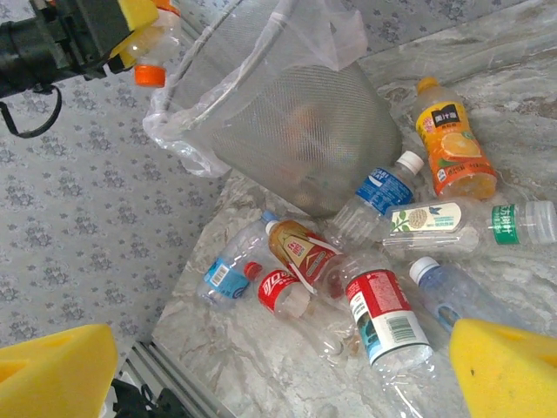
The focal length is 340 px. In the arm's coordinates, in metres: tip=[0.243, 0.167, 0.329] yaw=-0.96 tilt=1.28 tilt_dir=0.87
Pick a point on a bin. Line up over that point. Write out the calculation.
Bin: at (287, 113)
Going straight down, the gripper lands: below the image
Gap right in the image ≈ -0.067 m
Gap up in the image ≈ 0.296 m
Image right, in the arm's axes = (cos(yaw), sin(yaw)) = (cos(-0.96), sin(-0.96)) = (0.574, -0.819)
Image up, in the arm's axes = (-sin(yaw), cos(yaw)) = (0.819, 0.574)
Move = gap right × image right + gap up × image up = -0.067 × (0.574, -0.819) + 0.296 × (0.819, 0.574) = (0.204, 0.225) m
New position = tip + move = (0.243, 0.167) + (0.204, 0.225) = (0.447, 0.392) m
Distance to move = √(0.204² + 0.225²) = 0.304 m
Lined up before the move (within 0.02 m)? 0.304 ≥ 0.02, so no
